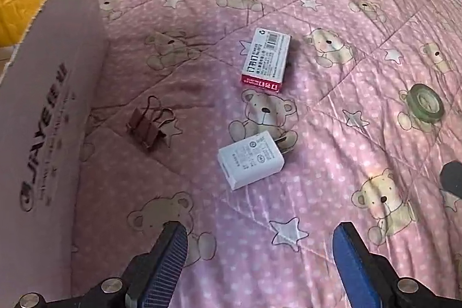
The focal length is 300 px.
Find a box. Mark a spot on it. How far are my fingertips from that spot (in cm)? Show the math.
Where the fingertips would meet: at (258, 227), depth ≈ 13.1 cm
Box: at (263, 67), depth ≈ 26.9 cm
Ahead = object depth − fingertip depth = 26.9 − 13.1 = 13.8 cm
Right of the fingertips ≈ 0.4 cm
Down from the fingertips ≈ -11.1 cm
Distance = √(ahead² + right² + down²) = √(13.8² + 0.4² + (-11.1)²) = 17.7 cm
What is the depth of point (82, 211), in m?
0.200
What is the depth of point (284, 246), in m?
0.213
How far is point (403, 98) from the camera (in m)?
0.301
